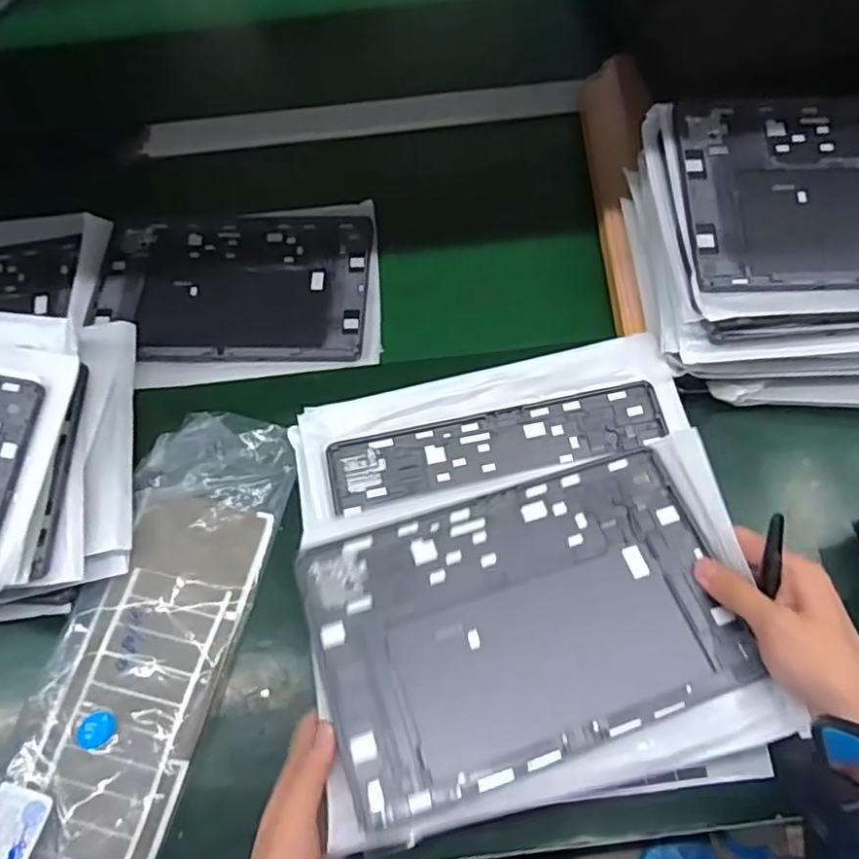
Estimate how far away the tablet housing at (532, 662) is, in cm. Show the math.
Edges: (325, 701), (713, 552)
True size ≈ 25.5 cm
Size in pixels = √((713 − 325)² + (701 − 552)²) = 416 px
Focal length ≈ 640 px
Distance = focal length × true size / size in pixels = 640 × 25.5 / 416 = 39.2 cm
